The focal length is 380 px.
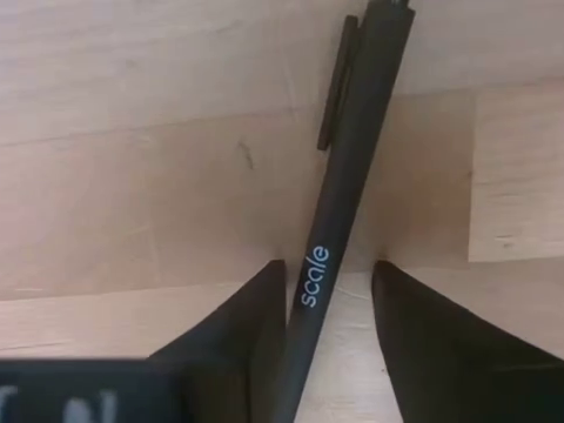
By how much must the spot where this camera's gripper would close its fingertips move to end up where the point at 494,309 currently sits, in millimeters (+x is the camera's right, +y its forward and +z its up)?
(48, 2, -11)

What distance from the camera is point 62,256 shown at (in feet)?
0.370

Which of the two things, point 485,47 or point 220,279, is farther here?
point 220,279

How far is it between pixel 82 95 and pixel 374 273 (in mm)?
85

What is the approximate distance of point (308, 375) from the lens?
0.124 meters

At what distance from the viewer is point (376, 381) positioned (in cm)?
12.3

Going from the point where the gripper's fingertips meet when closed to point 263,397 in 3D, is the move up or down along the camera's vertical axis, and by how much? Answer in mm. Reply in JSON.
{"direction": "down", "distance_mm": 18}

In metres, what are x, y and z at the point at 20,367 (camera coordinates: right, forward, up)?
(-0.023, 0.035, -0.014)

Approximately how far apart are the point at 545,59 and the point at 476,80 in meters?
0.015

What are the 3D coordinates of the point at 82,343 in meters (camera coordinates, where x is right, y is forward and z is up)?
(-0.064, 0.125, -0.042)

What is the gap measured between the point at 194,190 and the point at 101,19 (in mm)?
44

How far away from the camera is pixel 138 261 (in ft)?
0.366

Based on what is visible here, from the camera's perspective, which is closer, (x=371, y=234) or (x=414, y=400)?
(x=414, y=400)

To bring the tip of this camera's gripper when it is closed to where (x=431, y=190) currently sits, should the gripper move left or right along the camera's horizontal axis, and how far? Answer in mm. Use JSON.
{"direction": "right", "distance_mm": 23}

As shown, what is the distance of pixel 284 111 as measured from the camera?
0.092 meters

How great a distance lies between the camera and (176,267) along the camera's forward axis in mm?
111

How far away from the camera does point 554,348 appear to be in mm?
115

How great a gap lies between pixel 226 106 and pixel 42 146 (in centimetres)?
4.9

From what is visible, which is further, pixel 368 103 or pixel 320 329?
pixel 320 329

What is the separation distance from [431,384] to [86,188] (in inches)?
3.72

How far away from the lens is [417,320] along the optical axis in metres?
0.073

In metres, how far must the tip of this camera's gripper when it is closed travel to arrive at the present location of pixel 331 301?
0.009

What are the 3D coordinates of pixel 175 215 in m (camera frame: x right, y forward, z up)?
(-0.029, 0.105, -0.001)

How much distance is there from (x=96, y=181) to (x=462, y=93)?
0.094m

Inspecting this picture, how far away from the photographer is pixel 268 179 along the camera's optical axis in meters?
0.099
